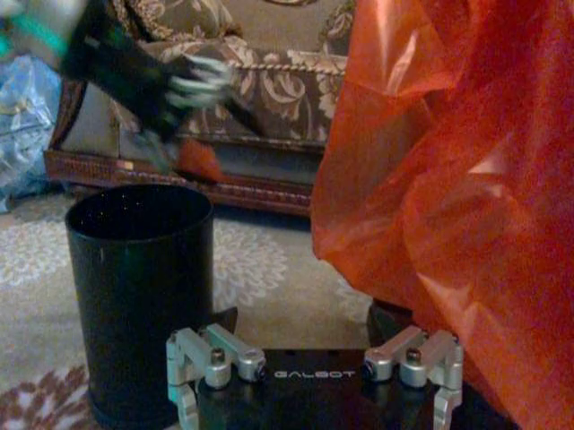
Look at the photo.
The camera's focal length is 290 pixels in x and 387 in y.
[INFO] Euclidean distance point (7, 348) to point (54, 342) (inches): 2.9
[INFO] point (10, 192) depth value (inches): 39.6
[INFO] line length point (184, 220) to point (10, 198) (inches): 34.9
[INFO] additional distance point (10, 198) beyond point (54, 342) (inches): 16.6
